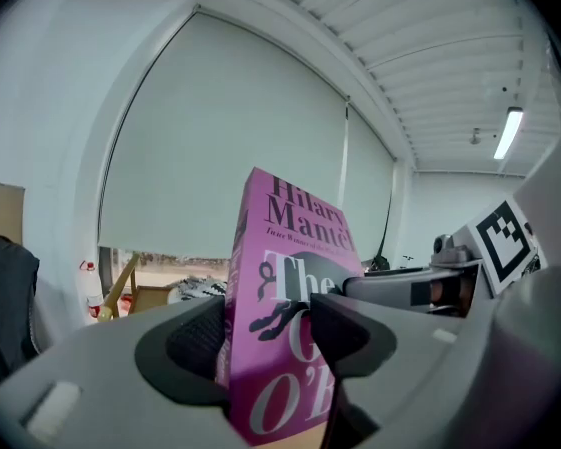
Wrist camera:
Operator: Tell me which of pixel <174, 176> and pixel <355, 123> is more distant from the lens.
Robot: pixel <355, 123>
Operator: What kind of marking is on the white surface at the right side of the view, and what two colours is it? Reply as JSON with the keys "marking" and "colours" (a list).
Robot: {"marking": "square fiducial marker", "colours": ["black", "white"]}
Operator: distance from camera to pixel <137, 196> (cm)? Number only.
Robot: 54.8
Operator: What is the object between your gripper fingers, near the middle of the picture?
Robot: A pink book
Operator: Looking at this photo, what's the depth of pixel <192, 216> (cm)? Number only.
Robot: 72.6
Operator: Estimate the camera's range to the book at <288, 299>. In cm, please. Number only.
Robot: 9.8
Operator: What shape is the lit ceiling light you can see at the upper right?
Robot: A long, thin rectangle
